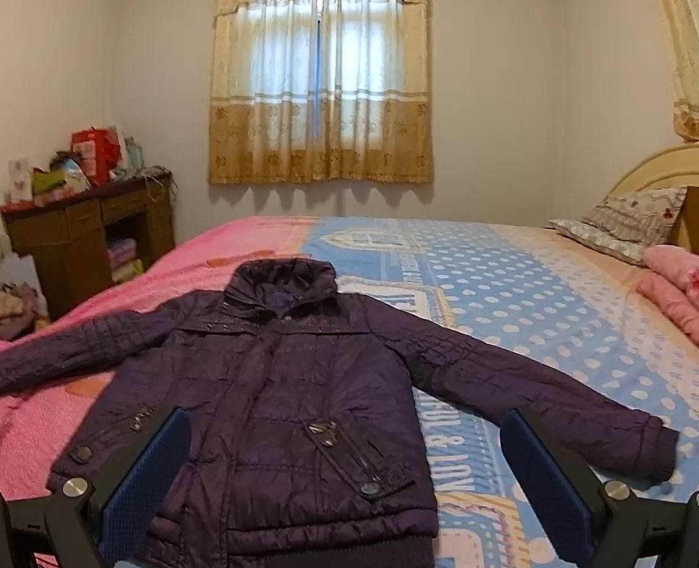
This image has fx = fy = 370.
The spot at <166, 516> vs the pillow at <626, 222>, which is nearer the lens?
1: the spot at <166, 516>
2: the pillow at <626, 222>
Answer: 1
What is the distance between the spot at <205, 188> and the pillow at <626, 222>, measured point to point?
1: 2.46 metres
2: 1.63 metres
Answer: 1
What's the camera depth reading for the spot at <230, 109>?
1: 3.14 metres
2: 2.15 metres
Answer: 2
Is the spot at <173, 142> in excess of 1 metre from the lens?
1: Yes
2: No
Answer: 1
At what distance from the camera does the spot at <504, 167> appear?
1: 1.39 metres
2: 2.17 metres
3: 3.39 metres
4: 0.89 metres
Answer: 2
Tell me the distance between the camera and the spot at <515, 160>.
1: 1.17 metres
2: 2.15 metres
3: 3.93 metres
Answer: 2
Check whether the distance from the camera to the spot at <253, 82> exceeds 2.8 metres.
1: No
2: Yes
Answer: 1
